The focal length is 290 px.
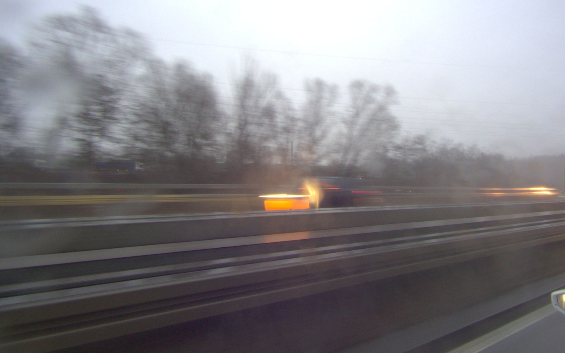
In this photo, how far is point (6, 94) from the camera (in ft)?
87.9

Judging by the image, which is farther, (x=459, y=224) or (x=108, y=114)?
(x=108, y=114)

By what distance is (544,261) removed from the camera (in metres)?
5.04

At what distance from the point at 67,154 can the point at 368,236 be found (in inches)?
601

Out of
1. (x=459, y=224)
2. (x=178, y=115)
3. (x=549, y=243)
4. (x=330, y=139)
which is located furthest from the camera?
(x=330, y=139)

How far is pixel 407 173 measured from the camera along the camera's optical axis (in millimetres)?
25552

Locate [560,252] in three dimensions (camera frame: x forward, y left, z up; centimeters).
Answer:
(556, -529, -136)

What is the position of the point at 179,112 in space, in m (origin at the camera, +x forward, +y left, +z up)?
(18.06, 6.53, 3.94)

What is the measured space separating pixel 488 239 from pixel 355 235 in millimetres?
2178

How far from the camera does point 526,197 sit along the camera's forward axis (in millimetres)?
6132

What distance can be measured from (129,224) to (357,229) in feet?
32.7

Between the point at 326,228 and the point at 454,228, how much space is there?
9.67ft

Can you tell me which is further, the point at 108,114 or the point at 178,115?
the point at 108,114

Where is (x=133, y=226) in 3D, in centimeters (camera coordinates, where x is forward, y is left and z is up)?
(1106, 576, -178)

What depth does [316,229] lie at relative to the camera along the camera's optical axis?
3097mm

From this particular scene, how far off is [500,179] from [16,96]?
51070 millimetres

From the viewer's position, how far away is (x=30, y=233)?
9483 mm

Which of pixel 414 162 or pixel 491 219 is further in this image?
pixel 414 162

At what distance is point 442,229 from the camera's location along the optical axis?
498 centimetres

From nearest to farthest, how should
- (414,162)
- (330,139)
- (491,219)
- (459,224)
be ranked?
1. (459,224)
2. (491,219)
3. (414,162)
4. (330,139)

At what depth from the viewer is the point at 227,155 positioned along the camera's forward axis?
62.9 ft

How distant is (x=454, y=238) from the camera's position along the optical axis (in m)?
4.38

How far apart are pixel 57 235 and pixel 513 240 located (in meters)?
12.6
